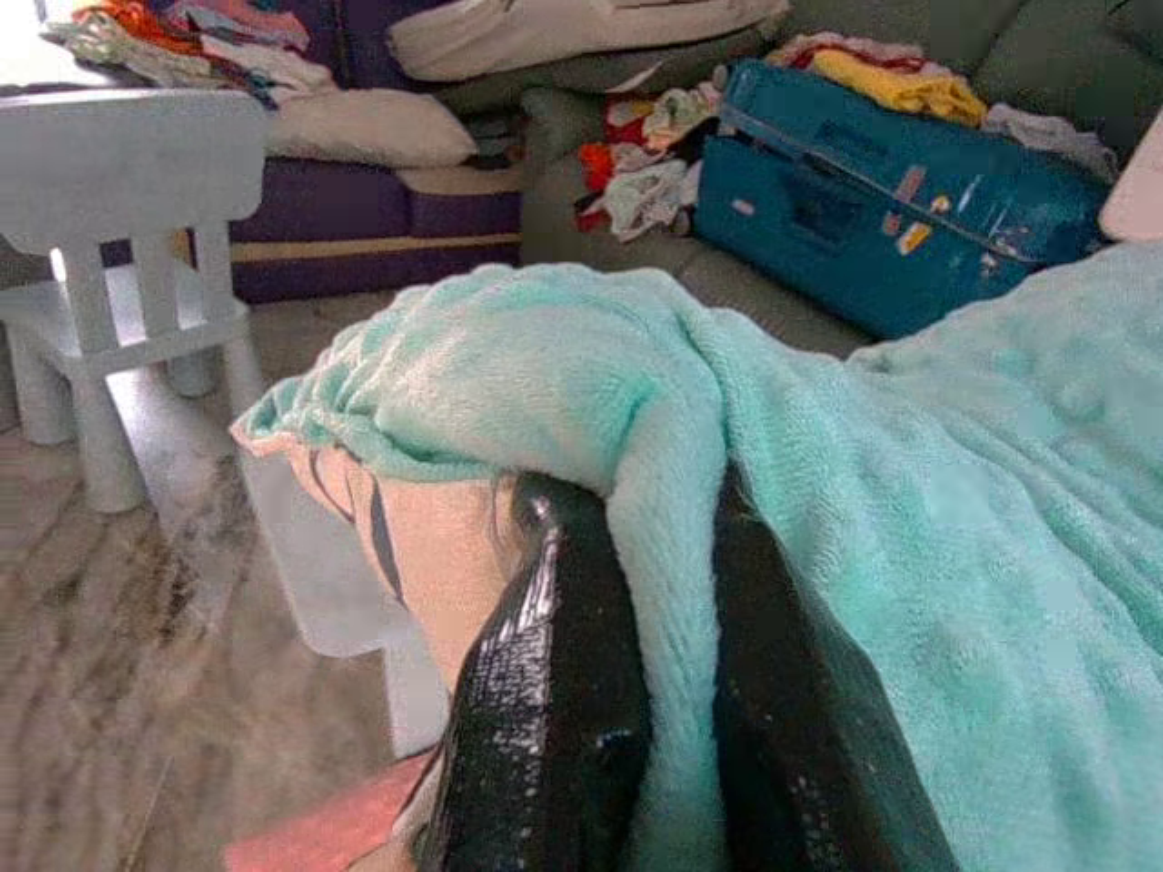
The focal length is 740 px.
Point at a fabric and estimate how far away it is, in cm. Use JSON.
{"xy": [947, 99], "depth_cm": 109.0}
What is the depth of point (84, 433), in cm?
115.9
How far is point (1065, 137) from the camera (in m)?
1.14
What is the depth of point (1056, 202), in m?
0.93
